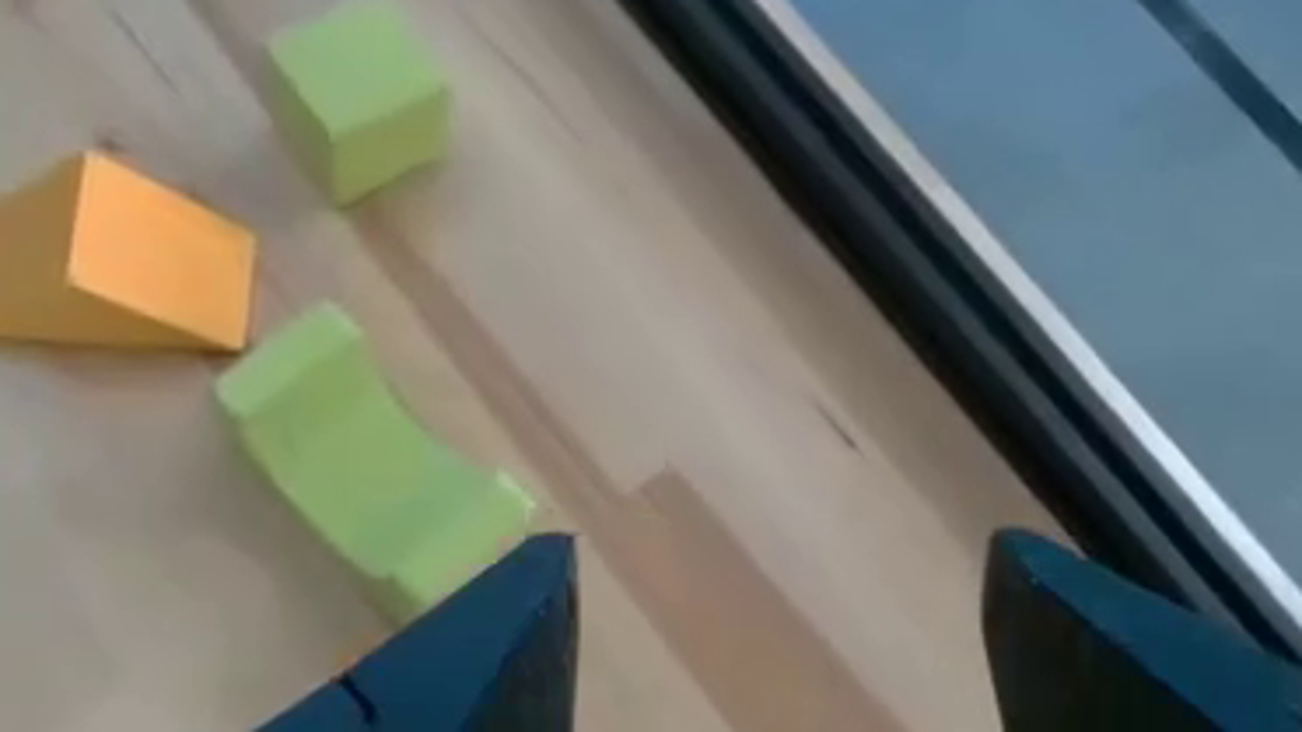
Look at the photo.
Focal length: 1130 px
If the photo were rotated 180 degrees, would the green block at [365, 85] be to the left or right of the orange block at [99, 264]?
left
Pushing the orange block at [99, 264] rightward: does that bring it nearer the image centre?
yes
